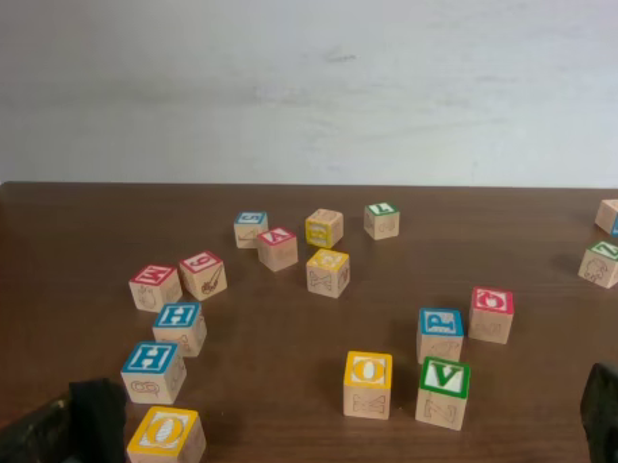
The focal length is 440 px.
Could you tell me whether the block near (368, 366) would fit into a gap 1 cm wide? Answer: no
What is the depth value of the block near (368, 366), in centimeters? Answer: about 29 cm
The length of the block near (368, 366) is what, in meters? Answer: about 0.04 m
